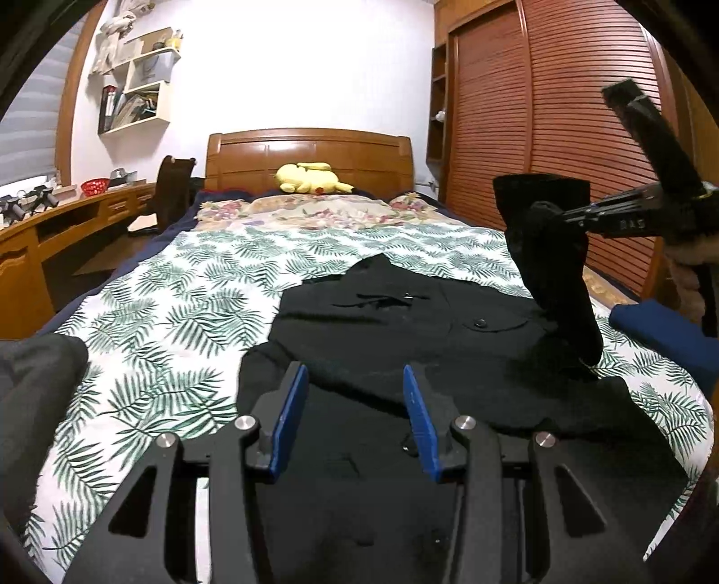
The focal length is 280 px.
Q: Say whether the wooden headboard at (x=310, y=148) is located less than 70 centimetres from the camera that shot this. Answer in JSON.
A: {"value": false}
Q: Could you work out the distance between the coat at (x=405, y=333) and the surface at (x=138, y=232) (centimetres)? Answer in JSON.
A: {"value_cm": 149.9}
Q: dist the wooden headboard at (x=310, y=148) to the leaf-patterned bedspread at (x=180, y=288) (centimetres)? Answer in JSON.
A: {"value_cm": 153.5}
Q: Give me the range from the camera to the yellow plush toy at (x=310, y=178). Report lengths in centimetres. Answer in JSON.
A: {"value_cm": 153.0}
